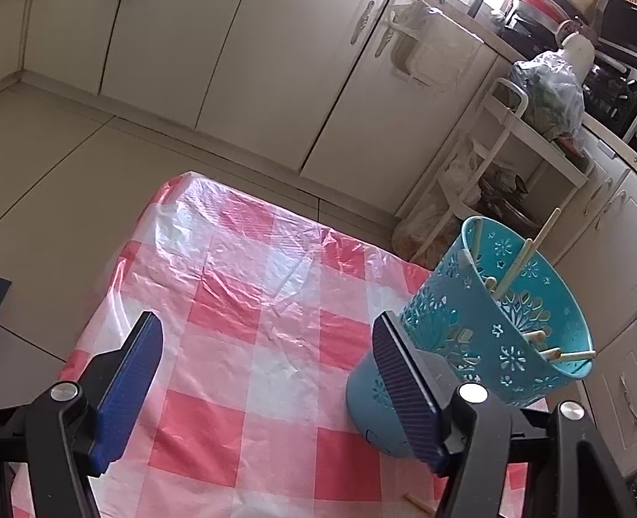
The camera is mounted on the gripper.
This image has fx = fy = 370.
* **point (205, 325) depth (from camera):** 26.3 cm.
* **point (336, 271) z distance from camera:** 38.0 cm.
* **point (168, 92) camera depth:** 100.1 cm.
